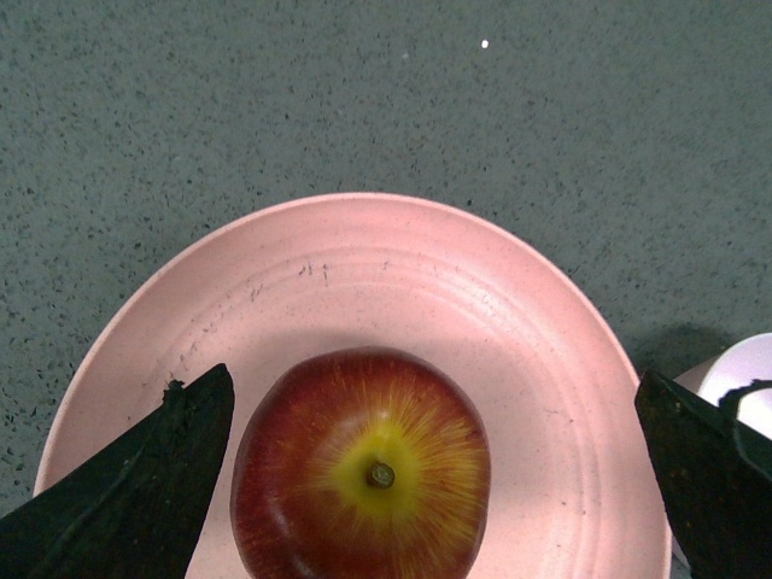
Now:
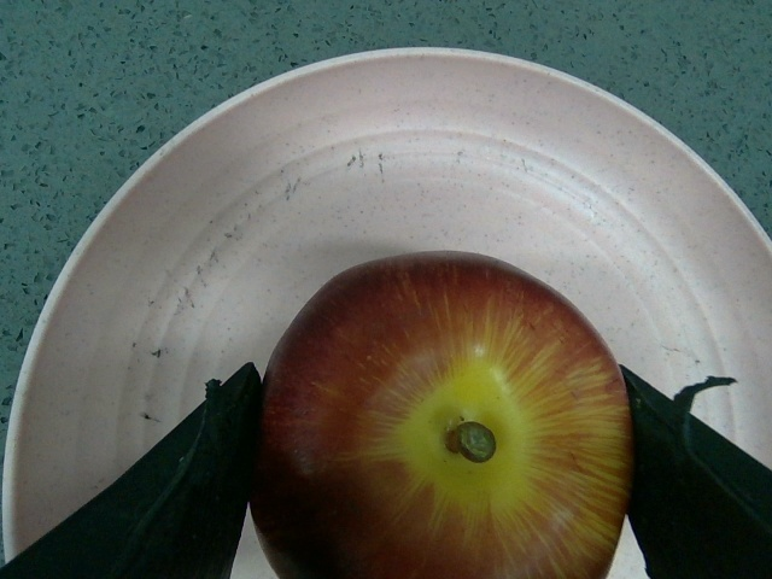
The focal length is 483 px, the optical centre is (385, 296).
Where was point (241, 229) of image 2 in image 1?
[216, 325]
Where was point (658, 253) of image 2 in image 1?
[538, 337]
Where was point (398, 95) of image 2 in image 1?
[337, 224]
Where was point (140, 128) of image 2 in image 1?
[137, 245]
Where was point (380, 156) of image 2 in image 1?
[324, 266]
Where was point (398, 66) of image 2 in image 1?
[336, 204]
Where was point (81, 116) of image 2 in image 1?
[91, 236]
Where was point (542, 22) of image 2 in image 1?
[452, 158]
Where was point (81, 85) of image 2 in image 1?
[92, 212]
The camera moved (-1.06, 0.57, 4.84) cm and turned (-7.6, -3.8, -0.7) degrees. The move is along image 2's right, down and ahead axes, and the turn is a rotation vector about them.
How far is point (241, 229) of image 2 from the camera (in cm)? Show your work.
Match in image 1: (216, 325)
Lens distortion: small
Without the rotation = (216, 325) rotated by (7.6, 3.8, 0.7) degrees = (251, 259)
Parallax in y = 259 - 229 = 30 px
Pixels from centre = 259 - 296 = -37 px
Depth = (focal length · move down - pixels from centre · move ahead) / parallax = (483 · 0.57 - (-37) · 4.84) / 30 = (275.31 - (-179.08)) / 30 = 454.39 / 30 = 15.1 cm
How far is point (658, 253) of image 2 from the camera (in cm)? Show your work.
Match in image 1: (538, 337)
Lens distortion: small
Without the rotation = (538, 337) rotated by (7.6, 3.8, 0.7) degrees = (573, 275)
Parallax in x = 573 - 658 = -85 px
Pixels from centre = 573 - 385 = 188 px
Depth = (focal length · move right - pixels from centre · move ahead) / parallax = (483 · (-1.06) - 188 · 4.84) / (-85) = (-511.98 - 909.92) / (-85) = -1421.9 / (-85) = 16.7 cm
